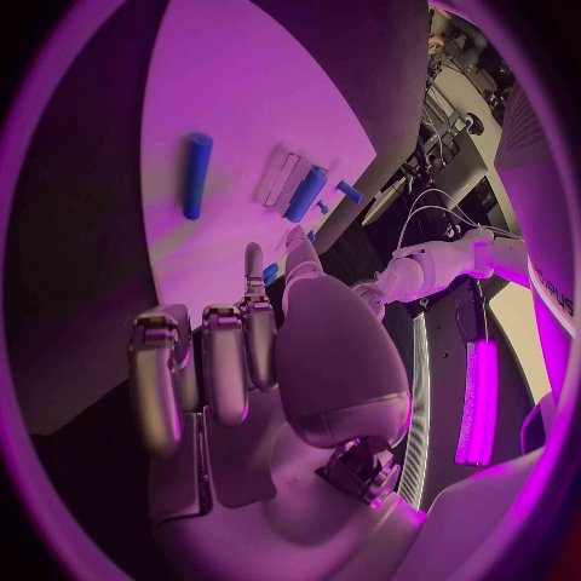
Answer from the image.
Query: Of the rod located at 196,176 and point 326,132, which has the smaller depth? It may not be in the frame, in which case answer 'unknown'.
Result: Should be the rod located at 196,176.
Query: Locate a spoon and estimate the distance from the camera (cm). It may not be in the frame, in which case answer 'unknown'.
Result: unknown
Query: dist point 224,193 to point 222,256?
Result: Around 8.5 cm, point to point.
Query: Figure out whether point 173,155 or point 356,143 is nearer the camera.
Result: Point 173,155 is closer.
